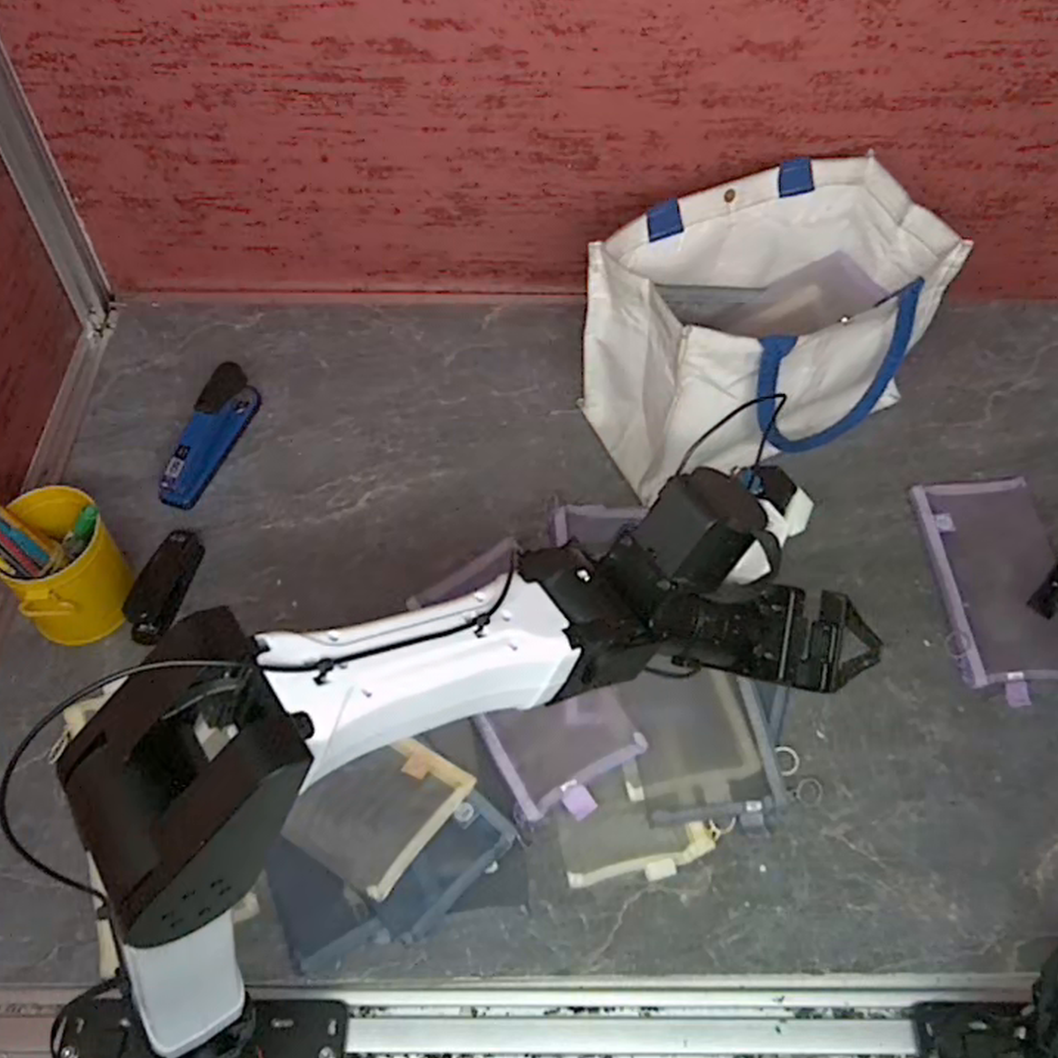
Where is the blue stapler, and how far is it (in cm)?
(229, 402), 111.4 cm
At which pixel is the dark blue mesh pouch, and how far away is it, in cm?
(326, 921), 80.3 cm
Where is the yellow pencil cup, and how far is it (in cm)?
(83, 601), 90.3 cm
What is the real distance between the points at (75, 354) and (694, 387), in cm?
74.4
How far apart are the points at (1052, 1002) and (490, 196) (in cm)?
85.2
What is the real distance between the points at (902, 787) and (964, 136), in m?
0.636
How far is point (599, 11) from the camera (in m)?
0.973
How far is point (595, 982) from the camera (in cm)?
80.3
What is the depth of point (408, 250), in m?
1.210
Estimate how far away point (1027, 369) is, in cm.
117.8
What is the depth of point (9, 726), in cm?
91.3
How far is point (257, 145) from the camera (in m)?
1.097
